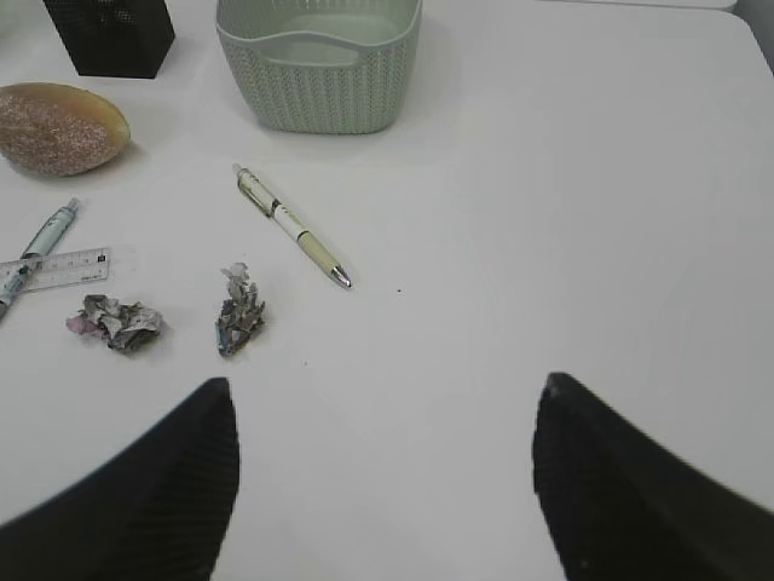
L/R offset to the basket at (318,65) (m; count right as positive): -0.040
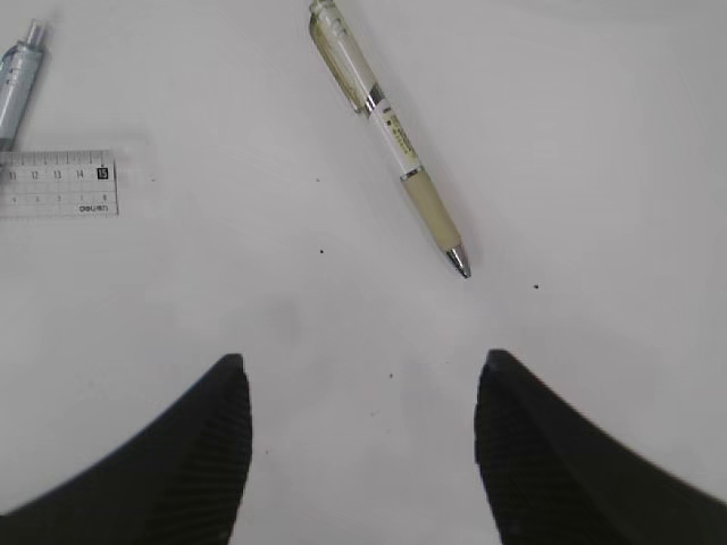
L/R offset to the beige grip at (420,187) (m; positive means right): 0.029
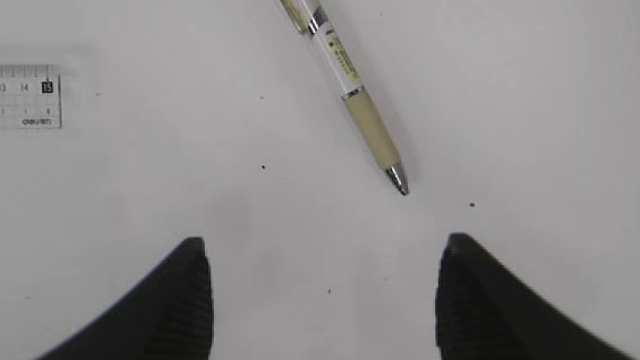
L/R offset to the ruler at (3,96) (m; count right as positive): -0.142
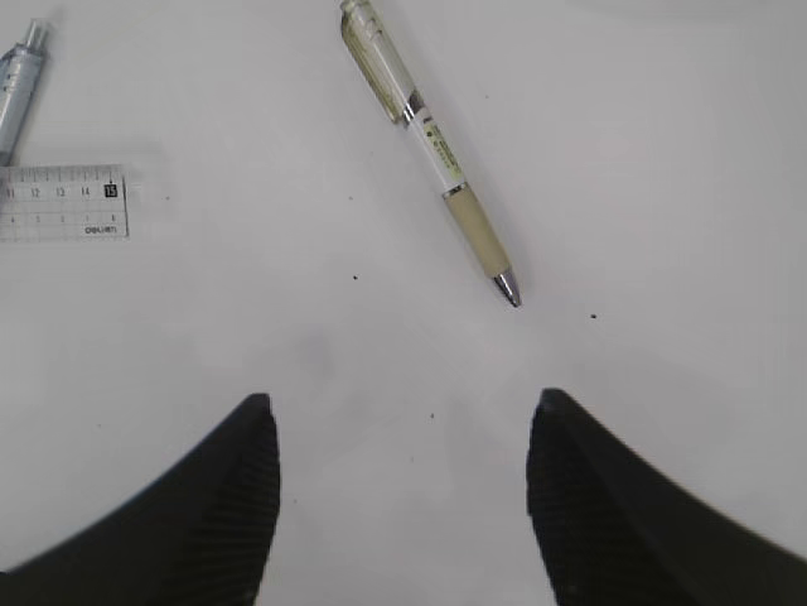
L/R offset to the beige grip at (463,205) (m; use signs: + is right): 0.027
